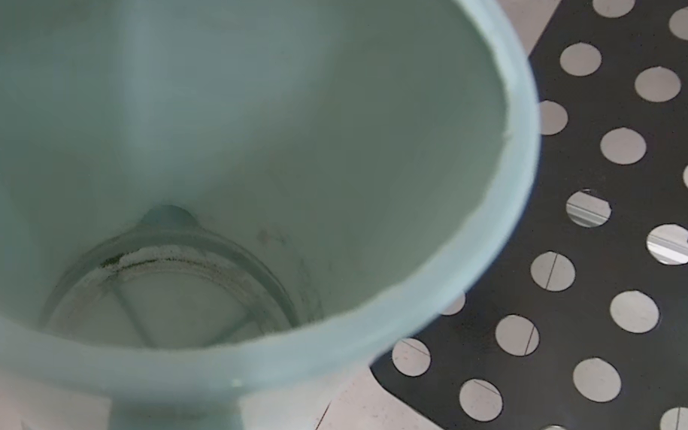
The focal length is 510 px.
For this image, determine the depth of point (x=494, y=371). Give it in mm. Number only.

355

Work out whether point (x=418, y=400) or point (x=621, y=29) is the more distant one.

point (x=621, y=29)

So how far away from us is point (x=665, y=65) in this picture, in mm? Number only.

406

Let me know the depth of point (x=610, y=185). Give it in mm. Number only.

386

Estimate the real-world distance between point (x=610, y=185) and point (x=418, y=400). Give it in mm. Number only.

173

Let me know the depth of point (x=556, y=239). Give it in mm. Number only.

378

